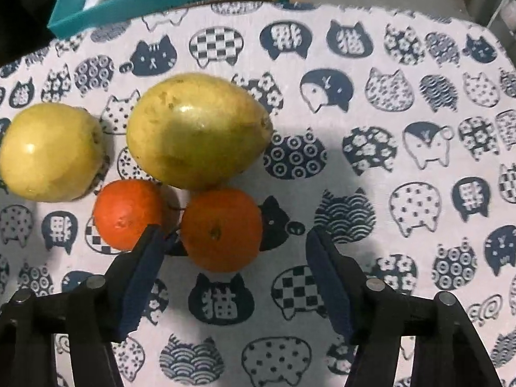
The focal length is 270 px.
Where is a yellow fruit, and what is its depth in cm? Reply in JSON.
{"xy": [195, 130], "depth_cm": 12.0}
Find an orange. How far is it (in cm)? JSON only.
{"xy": [221, 220], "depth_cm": 12.4}
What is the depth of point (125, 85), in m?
0.196
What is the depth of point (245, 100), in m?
0.127
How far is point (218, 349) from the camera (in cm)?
13.2
